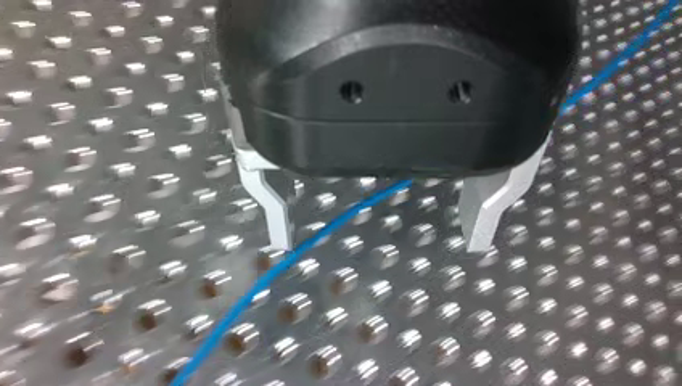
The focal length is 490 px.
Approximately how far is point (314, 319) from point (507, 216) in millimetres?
99

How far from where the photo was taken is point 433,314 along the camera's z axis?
7.06 inches

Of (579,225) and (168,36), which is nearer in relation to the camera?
(168,36)

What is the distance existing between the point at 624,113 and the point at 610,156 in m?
0.037

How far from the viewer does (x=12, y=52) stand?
17.4 cm

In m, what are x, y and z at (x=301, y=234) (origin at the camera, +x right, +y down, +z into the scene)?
(-0.016, 0.009, 0.177)

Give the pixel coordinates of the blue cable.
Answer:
(322,234)

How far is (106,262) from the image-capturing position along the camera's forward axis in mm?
152

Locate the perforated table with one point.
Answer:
[105,169]

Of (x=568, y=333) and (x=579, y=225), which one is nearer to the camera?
(x=568, y=333)

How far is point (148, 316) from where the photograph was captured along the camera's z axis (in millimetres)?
149

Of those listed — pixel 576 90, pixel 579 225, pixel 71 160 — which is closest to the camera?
pixel 71 160

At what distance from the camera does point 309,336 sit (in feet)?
0.530

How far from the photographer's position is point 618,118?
10.47 inches

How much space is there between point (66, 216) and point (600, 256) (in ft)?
0.693

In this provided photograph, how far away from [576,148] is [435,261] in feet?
0.359

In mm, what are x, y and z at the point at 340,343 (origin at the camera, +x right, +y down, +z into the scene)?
(-2, 45, 164)

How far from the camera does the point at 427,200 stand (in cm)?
20.2

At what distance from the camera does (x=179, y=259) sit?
160 millimetres
